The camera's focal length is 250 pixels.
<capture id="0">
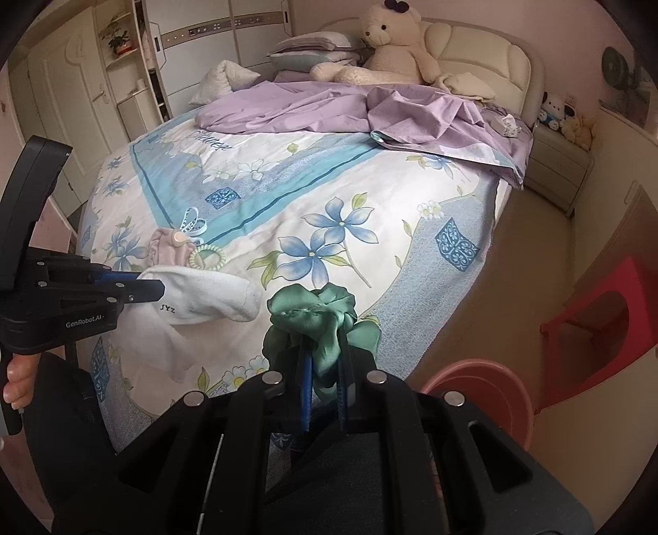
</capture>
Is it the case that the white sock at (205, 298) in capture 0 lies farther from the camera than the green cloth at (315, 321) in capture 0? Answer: yes
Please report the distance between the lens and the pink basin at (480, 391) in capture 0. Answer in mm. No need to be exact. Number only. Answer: 407
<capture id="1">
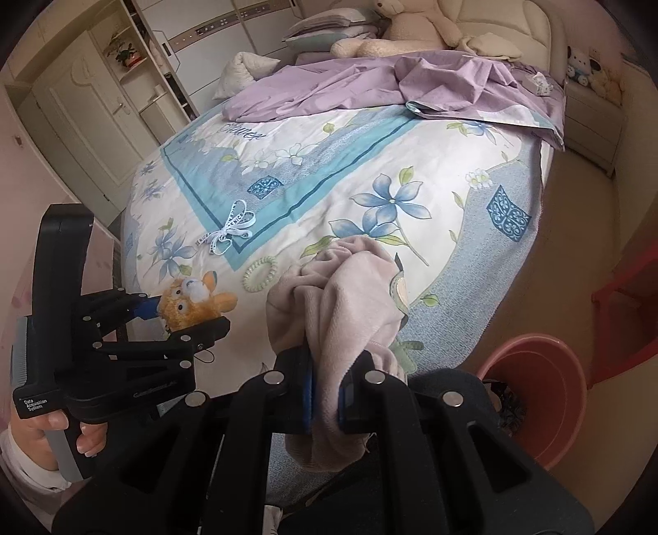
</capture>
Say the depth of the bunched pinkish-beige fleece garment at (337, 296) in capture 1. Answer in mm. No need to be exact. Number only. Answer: 110
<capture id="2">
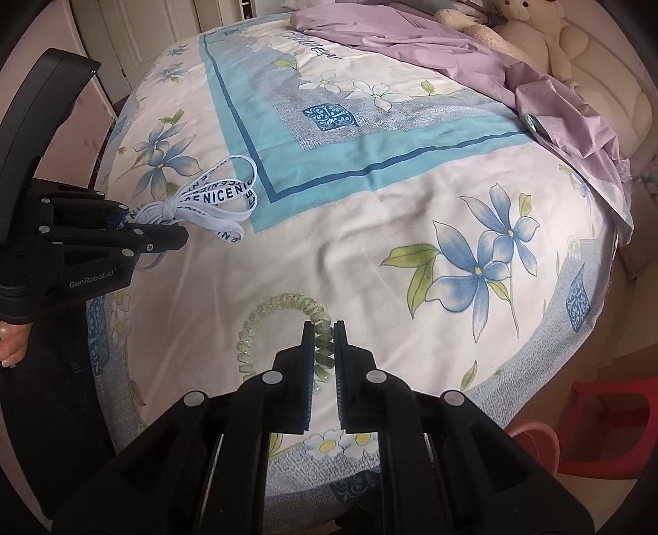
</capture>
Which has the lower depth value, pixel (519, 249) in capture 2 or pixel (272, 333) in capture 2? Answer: pixel (272, 333) in capture 2
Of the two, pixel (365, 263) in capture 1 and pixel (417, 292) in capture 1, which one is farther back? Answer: pixel (417, 292) in capture 1
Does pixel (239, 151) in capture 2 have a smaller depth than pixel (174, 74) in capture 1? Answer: yes
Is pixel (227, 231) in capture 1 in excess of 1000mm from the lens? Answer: no
